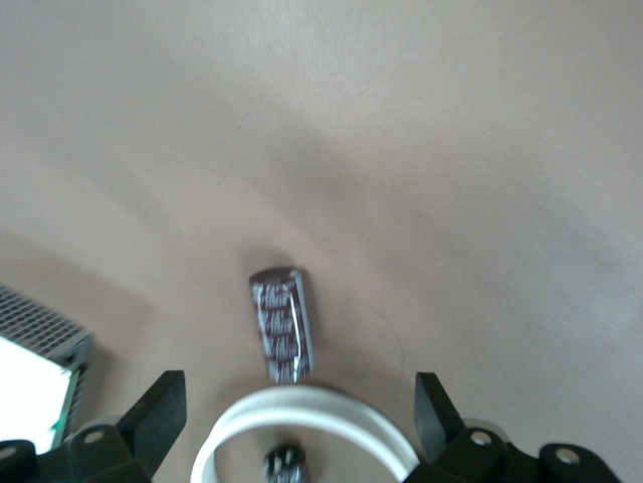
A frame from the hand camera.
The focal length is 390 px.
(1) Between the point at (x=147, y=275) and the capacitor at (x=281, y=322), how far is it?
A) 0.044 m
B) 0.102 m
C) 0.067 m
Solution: B
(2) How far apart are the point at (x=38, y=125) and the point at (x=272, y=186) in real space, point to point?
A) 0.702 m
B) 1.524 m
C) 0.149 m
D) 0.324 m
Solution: C
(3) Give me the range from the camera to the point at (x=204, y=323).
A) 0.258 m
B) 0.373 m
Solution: A
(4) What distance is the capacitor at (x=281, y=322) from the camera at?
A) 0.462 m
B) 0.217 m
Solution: B
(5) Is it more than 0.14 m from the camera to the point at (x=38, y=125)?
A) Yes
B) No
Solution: A
